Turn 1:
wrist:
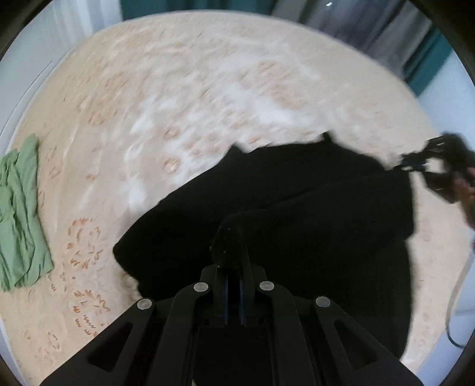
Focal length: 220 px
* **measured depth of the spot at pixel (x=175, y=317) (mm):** 62
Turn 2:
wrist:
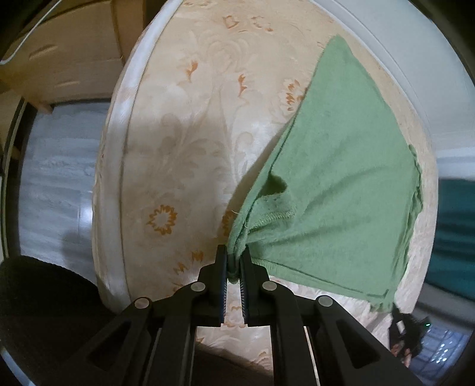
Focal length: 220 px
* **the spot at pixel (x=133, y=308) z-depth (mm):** 63
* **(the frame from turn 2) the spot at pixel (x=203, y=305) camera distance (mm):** 71
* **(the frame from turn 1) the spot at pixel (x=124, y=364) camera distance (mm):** 41
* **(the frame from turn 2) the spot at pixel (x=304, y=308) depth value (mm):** 70
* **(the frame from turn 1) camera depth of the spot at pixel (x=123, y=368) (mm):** 39
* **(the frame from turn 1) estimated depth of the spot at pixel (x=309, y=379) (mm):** 38
